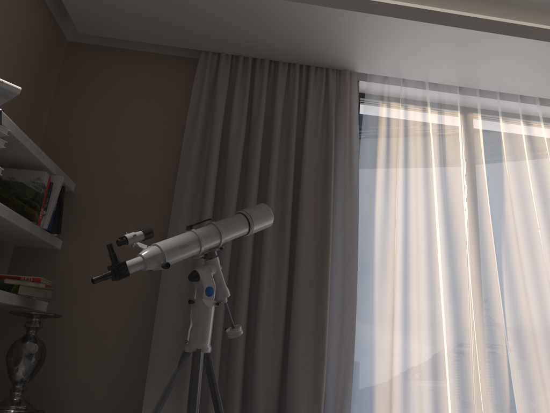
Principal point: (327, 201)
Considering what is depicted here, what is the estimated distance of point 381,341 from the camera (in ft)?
8.44

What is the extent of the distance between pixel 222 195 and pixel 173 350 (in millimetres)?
869

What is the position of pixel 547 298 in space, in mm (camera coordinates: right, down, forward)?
(1314, 574, 2816)

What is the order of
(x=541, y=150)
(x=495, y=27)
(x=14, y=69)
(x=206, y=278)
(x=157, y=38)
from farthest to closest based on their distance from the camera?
(x=541, y=150) > (x=157, y=38) > (x=495, y=27) > (x=14, y=69) > (x=206, y=278)

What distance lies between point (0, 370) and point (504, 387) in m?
2.60

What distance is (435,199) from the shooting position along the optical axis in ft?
9.39

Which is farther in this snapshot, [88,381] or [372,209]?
[372,209]

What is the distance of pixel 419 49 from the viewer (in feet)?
9.20

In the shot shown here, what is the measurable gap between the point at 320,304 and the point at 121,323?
104cm

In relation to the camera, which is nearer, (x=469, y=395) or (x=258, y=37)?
(x=469, y=395)

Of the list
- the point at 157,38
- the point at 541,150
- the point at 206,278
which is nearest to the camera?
the point at 206,278

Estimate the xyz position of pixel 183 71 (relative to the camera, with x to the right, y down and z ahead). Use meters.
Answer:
(-0.90, -0.82, 2.96)

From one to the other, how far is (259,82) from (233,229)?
4.13ft

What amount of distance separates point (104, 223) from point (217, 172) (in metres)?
0.67

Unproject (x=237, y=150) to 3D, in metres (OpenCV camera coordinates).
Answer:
(-0.51, -0.29, 2.71)

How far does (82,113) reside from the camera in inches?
109

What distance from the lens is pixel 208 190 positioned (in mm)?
2596

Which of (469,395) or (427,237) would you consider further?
(427,237)

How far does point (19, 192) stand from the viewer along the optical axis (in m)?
2.20

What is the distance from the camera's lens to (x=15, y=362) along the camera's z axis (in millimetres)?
2056

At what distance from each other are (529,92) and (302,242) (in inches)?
74.4

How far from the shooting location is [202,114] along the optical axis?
278 centimetres

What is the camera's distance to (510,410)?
2.55m
